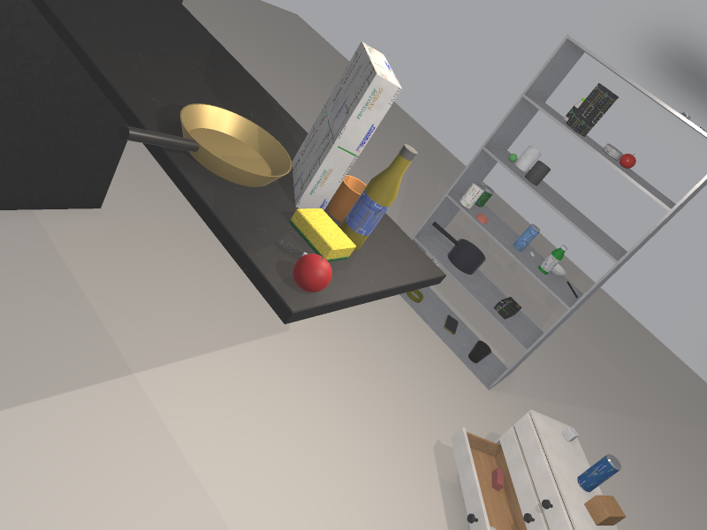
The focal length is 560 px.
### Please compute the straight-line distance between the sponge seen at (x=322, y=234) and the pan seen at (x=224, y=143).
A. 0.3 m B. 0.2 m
A. 0.3 m

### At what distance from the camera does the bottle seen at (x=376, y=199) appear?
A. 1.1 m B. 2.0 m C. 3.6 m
A. 1.1 m

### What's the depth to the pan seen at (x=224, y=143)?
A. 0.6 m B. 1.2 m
B. 1.2 m

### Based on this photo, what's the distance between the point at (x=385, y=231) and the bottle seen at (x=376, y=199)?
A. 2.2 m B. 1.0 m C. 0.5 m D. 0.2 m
D. 0.2 m

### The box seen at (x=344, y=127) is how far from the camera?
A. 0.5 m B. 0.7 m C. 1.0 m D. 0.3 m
C. 1.0 m

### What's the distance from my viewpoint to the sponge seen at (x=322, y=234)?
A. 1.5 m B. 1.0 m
B. 1.0 m

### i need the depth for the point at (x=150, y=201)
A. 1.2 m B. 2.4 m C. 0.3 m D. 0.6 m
B. 2.4 m

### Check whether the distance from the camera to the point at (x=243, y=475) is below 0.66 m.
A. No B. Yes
A. No

